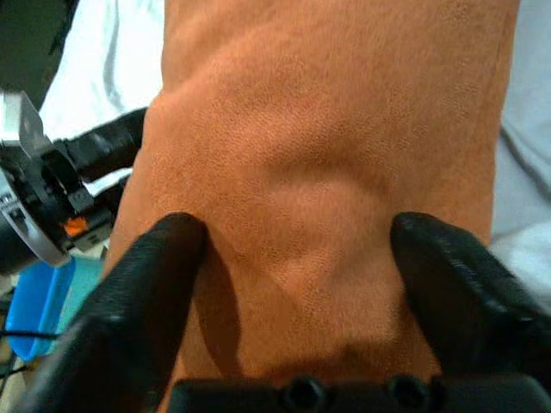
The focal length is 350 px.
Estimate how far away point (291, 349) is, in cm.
9.3
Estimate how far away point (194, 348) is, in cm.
9.9
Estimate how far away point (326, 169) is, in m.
0.100
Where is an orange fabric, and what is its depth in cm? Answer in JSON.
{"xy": [306, 120], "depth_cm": 9.6}
